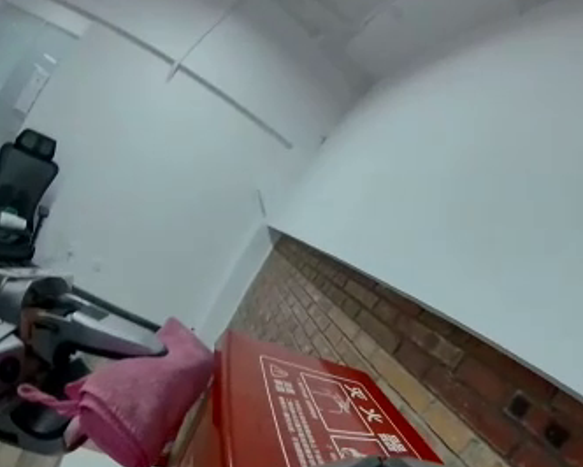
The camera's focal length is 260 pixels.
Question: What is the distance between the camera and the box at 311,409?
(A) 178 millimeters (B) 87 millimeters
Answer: A

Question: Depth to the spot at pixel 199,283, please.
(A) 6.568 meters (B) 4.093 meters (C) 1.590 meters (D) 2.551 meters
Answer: D

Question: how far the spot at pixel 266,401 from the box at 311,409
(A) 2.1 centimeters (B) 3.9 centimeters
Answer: B

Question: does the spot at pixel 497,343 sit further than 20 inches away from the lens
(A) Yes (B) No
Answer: B

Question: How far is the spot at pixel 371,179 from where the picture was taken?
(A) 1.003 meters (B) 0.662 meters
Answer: A

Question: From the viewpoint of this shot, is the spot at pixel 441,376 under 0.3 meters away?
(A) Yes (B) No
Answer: B

